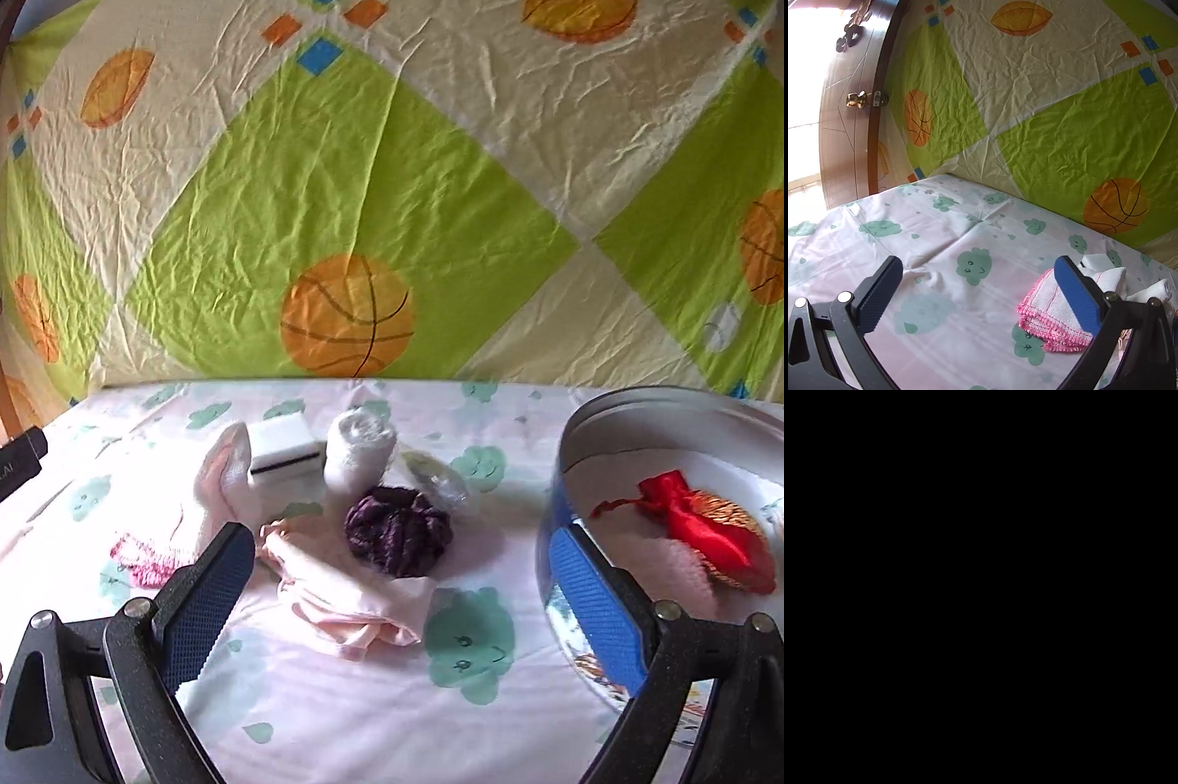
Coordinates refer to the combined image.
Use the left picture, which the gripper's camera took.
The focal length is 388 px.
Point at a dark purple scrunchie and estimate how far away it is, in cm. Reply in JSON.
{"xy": [400, 530], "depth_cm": 20.3}
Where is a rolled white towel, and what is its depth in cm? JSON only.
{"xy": [359, 454], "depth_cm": 20.8}
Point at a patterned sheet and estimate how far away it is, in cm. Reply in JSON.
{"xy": [397, 193], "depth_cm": 32.3}
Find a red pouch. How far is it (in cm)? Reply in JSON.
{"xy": [696, 527], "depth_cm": 15.5}
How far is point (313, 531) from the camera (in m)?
0.23
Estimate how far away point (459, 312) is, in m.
0.39
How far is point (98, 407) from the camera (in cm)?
44.0
